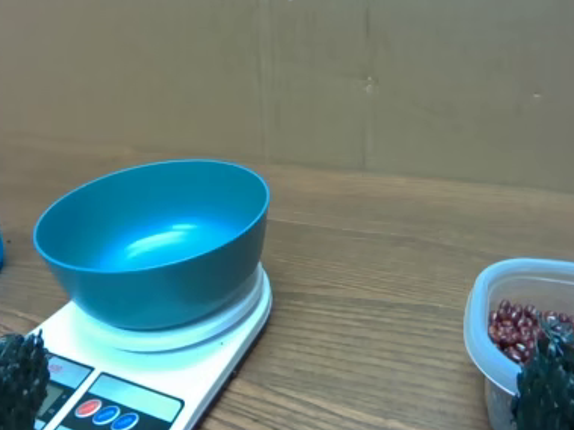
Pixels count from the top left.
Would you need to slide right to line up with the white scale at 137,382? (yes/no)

No.

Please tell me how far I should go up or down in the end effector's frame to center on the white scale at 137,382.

Down by 17.4 centimeters.

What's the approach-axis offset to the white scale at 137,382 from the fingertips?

Approx. 15.7 centimeters.

